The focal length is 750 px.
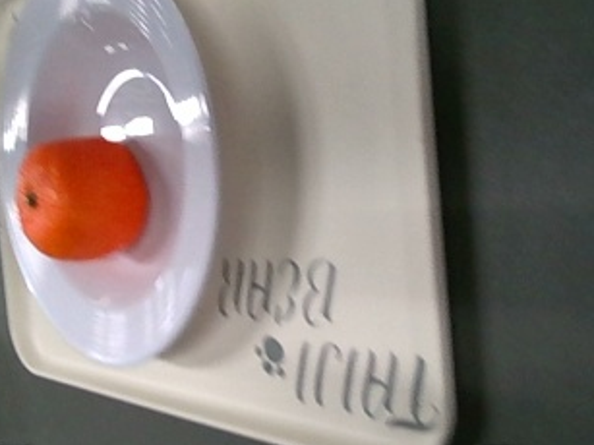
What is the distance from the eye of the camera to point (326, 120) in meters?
0.325

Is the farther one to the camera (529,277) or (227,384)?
(227,384)

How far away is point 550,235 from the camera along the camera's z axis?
26.0cm

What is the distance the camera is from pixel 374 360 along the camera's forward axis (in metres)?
0.318

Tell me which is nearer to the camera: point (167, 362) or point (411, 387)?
point (411, 387)

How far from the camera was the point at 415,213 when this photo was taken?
0.972ft

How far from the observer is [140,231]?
0.421 m

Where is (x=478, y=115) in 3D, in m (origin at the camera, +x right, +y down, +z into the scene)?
(0.067, -0.039, 0.275)

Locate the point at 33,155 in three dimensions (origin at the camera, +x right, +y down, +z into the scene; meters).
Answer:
(-0.141, -0.036, 0.398)

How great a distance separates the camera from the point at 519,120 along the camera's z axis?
0.264m

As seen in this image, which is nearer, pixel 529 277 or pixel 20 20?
pixel 529 277

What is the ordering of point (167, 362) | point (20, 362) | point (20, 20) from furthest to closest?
point (20, 362) > point (20, 20) > point (167, 362)

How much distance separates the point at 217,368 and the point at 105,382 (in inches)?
4.46

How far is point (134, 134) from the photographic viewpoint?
1.413 ft

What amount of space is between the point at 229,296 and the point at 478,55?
18.2 cm

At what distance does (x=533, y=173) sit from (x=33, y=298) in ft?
1.282

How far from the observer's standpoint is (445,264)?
0.958ft

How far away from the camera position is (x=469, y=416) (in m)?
0.292

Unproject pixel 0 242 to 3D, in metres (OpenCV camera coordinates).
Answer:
(-0.227, 0.016, 0.573)

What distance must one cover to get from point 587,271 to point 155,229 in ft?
0.803

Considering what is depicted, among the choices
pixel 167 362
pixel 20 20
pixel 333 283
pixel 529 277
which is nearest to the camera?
pixel 529 277

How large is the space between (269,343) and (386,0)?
170 mm

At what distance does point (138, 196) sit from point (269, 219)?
91 millimetres
